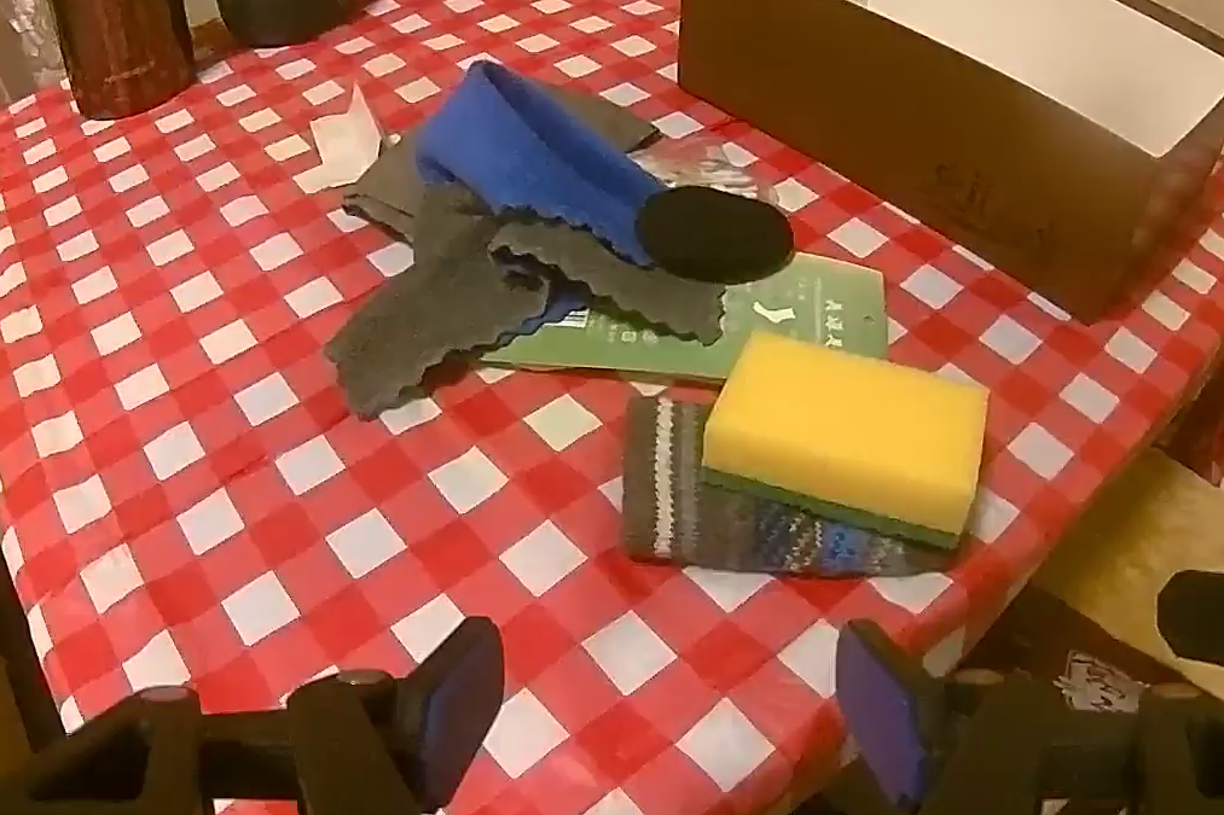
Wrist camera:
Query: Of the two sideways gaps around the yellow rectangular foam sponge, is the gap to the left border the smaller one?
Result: no
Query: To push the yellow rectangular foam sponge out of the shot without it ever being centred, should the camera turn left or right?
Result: left
